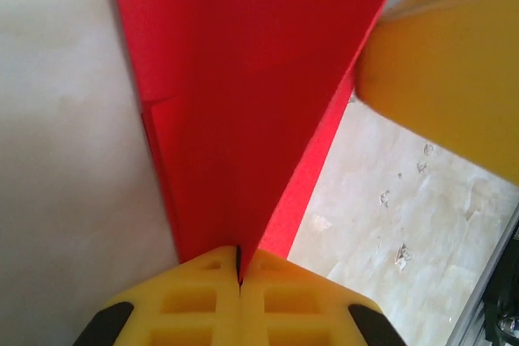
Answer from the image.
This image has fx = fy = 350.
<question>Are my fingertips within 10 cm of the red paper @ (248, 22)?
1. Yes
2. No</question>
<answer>1.</answer>
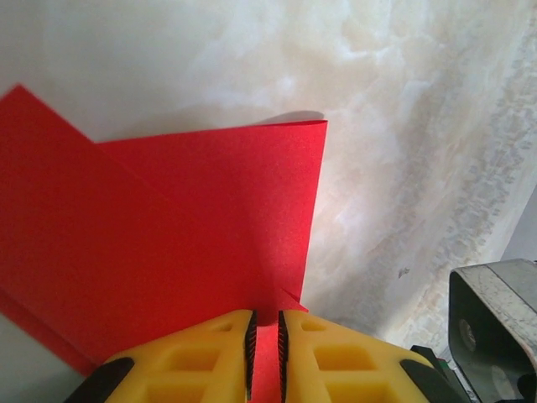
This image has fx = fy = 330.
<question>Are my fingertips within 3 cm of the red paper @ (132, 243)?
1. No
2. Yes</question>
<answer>1.</answer>
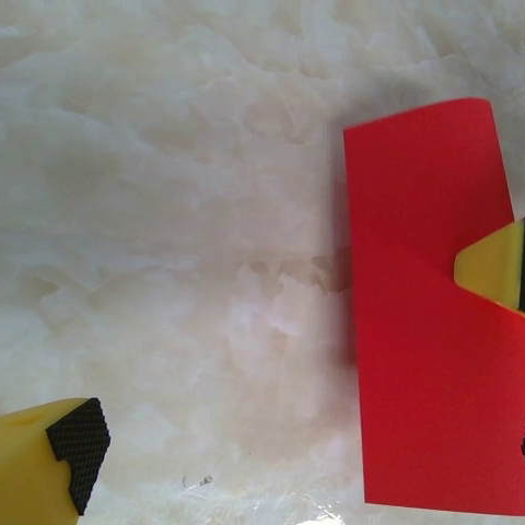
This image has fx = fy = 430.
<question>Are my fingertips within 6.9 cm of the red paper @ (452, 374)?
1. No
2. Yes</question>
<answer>1.</answer>
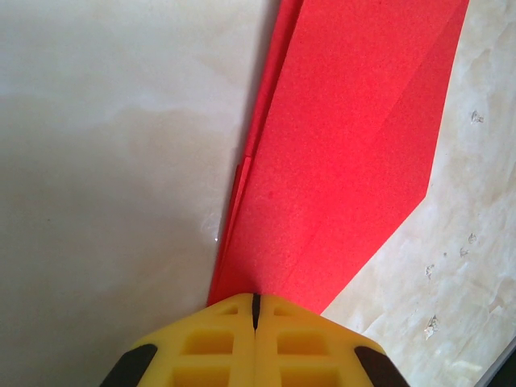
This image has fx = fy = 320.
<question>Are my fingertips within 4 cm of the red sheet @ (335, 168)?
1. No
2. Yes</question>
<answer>1.</answer>
